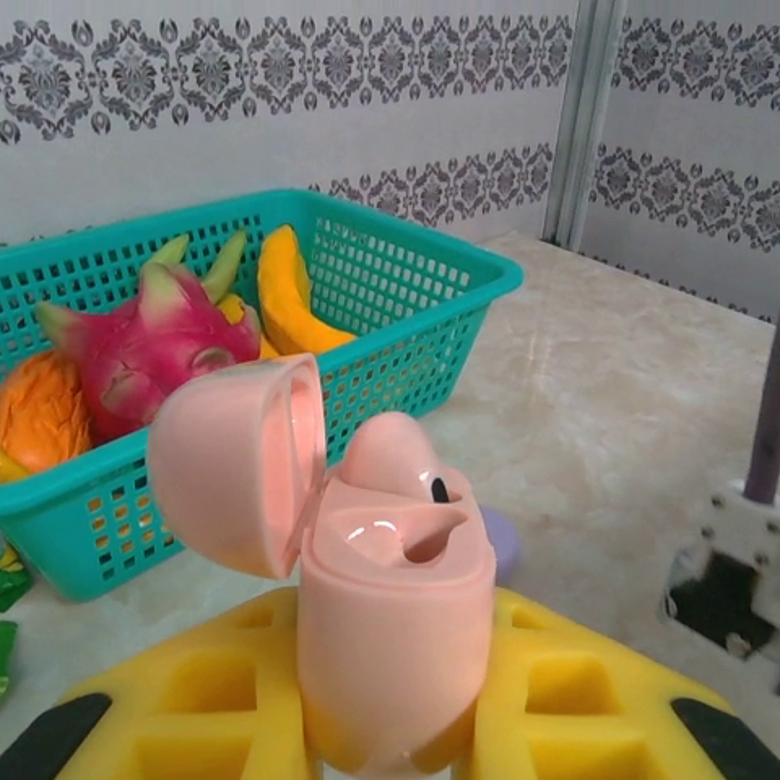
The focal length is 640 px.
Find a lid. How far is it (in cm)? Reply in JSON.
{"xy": [236, 463], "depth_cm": 6.5}
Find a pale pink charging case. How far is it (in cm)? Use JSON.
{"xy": [392, 624], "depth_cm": 5.8}
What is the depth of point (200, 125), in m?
0.49
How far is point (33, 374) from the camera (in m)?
0.37
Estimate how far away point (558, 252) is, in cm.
74.4
